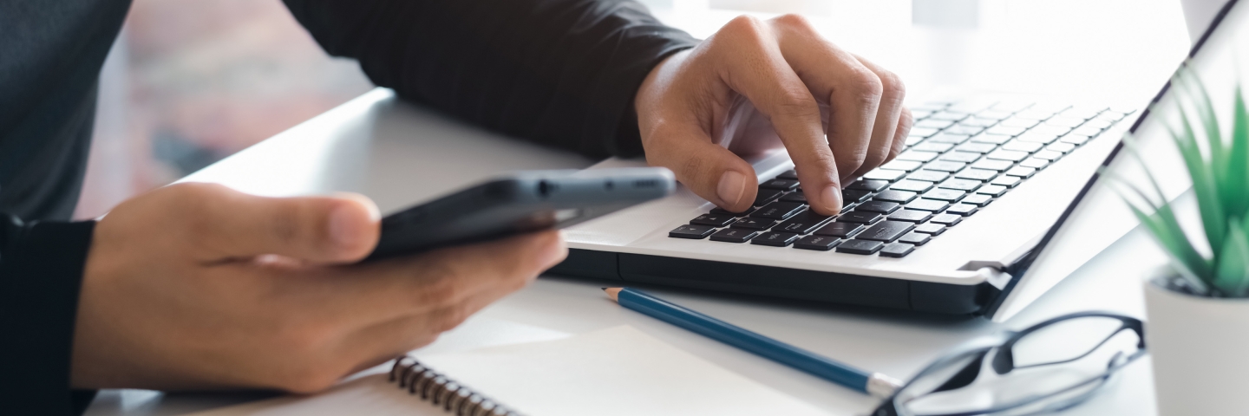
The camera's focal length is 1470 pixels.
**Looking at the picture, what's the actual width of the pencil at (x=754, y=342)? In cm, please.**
0.8 centimetres

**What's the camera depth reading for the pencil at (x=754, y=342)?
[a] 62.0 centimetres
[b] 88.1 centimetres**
a

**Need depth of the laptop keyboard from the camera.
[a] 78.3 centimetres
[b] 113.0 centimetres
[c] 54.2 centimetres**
a

